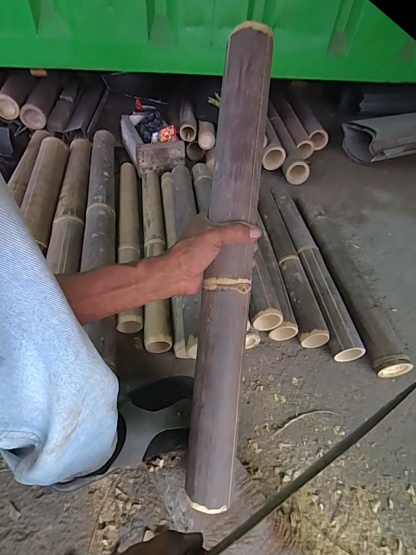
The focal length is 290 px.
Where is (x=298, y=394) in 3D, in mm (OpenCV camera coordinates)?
(180, 233, 581)

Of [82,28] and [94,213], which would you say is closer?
[94,213]

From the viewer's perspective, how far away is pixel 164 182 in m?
0.966

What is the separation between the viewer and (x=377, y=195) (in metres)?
1.171

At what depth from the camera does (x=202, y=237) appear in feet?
1.139

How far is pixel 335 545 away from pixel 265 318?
0.367 m

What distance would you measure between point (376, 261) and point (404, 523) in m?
0.656

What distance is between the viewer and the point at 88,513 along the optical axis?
17.32 inches

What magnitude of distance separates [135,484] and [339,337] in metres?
0.467

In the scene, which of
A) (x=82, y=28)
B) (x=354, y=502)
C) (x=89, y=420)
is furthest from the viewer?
(x=82, y=28)

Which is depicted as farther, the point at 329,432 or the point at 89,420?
the point at 329,432

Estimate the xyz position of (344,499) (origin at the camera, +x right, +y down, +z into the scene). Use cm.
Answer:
(22.1, 36.0, 47.4)

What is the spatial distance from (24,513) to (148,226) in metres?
0.634

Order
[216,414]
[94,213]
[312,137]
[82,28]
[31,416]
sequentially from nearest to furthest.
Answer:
[31,416], [216,414], [94,213], [82,28], [312,137]

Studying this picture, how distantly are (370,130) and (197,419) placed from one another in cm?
147.4

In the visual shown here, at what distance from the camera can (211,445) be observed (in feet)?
1.190

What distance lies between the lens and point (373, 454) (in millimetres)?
522

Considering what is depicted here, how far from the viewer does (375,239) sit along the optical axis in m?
0.972

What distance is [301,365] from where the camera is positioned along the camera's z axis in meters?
0.623

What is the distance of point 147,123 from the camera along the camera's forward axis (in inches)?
45.99

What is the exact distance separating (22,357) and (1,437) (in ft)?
0.255

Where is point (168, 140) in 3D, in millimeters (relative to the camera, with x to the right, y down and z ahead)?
(-139, -477, 1020)
